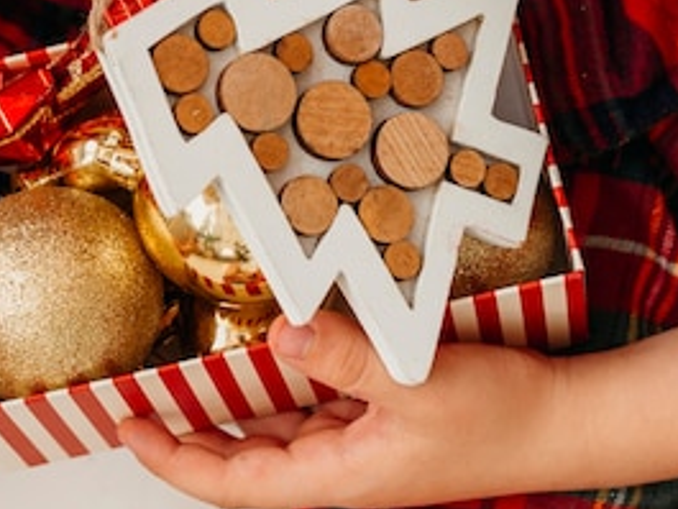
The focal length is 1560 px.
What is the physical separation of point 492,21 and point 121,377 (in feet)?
0.67

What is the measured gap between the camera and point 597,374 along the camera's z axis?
27.1 inches

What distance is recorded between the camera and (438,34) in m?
0.60

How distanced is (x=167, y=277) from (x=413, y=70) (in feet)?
0.46

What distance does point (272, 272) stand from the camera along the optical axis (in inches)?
21.8

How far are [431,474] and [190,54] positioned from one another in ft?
0.74

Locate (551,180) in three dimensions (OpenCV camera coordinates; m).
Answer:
(0.08, -0.03, 0.63)

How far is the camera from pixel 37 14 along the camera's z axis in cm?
86

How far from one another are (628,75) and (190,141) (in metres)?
0.27

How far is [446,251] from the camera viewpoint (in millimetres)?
580

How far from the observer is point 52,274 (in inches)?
23.7

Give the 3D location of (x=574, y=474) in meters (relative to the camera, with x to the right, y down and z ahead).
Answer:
(0.10, 0.10, 0.70)

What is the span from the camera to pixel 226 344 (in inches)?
25.5

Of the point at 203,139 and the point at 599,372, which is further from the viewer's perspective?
the point at 599,372

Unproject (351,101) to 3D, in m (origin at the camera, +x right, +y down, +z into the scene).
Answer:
(0.00, -0.06, 0.57)

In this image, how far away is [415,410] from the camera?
0.65 meters

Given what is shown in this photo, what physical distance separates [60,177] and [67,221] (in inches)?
1.7

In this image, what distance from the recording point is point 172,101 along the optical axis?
55cm

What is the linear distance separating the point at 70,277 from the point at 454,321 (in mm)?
159

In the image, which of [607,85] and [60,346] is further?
[607,85]

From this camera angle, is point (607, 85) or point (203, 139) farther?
point (607, 85)
